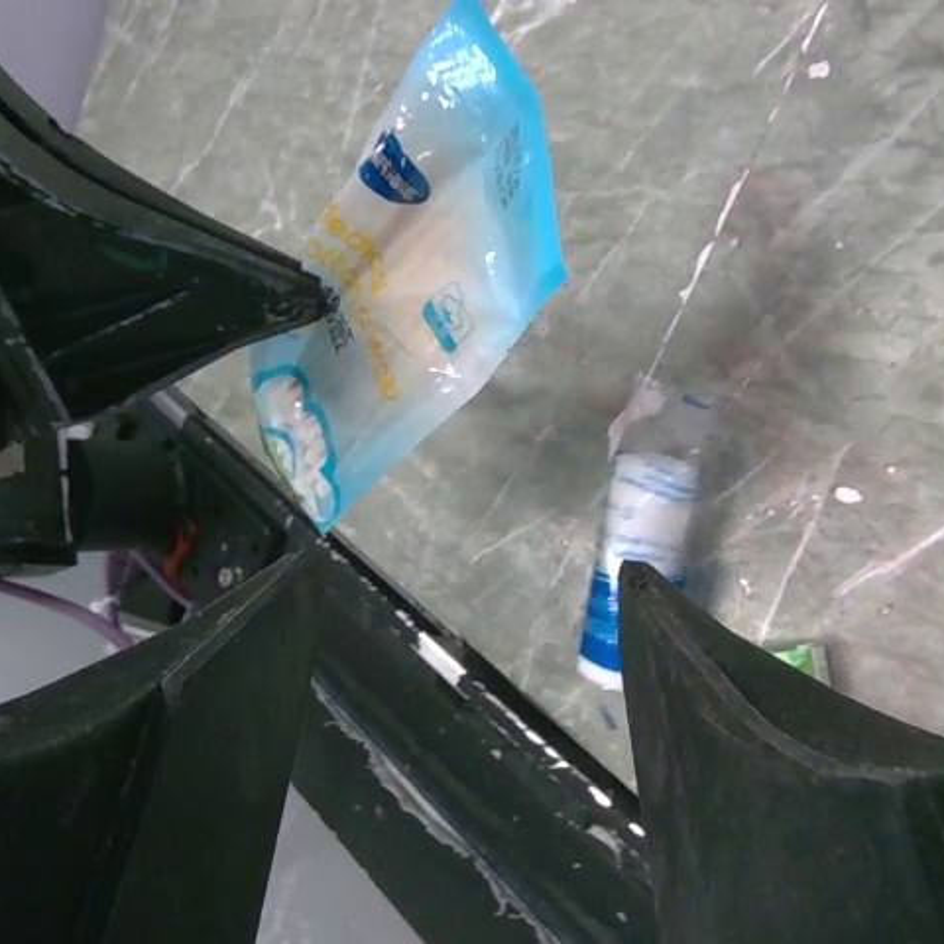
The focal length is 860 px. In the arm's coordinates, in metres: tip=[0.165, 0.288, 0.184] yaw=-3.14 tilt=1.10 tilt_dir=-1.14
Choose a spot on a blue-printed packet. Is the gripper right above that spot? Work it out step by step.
Blue-printed packet: pixel (431, 250)
Spot straight below the gripper: (814, 553)
Offset right in the image ≈ -0.055 m
Offset up in the image ≈ 0.082 m
Image right, in the arm's axes = (cos(yaw), sin(yaw)) = (cos(-3.14), sin(-3.14)) = (-1.000, -0.002)
Image up, in the arm's axes = (-sin(yaw), cos(yaw)) = (0.002, -1.000)
Move = offset right × image right + offset up × image up = -0.055 × (-1.000, -0.002) + 0.082 × (0.002, -1.000) = (0.055, -0.082) m
Goal = tip + move = (0.165, 0.288) + (0.055, -0.082) = (0.220, 0.206) m
Length of the move = √(0.055² + (-0.082)²) = 0.099 m
Lined up (within 0.02 m)? 0.099 ≥ 0.02, so no
